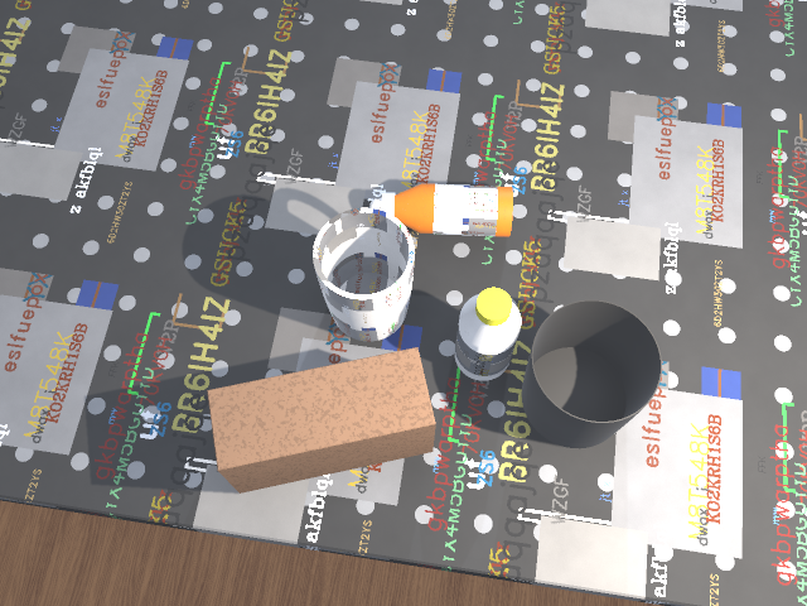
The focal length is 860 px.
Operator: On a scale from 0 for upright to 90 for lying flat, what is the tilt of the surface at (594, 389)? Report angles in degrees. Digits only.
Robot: 90
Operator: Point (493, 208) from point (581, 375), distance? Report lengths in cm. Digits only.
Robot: 18.4
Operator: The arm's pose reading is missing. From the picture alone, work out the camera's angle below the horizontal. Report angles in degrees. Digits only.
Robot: 67
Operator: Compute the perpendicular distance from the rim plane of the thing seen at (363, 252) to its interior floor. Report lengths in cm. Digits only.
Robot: 11.5
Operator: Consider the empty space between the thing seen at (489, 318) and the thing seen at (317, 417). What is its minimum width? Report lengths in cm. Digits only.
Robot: 4.3
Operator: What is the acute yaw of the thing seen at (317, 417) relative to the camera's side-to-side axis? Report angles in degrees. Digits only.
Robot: 12
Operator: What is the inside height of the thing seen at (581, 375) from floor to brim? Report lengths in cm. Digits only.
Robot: 10.6
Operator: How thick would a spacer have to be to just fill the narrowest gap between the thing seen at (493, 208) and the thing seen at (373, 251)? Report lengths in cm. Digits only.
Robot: 1.6
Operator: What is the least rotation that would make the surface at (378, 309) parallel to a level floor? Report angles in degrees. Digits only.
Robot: 88
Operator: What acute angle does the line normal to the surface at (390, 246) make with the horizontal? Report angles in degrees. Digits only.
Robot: 3
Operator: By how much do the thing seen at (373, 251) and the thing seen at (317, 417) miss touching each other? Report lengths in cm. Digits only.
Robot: 4.4
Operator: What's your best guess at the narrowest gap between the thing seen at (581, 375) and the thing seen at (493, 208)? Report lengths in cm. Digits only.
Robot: 12.0
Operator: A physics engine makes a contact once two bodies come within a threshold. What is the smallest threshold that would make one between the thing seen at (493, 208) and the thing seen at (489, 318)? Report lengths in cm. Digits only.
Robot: 9.2
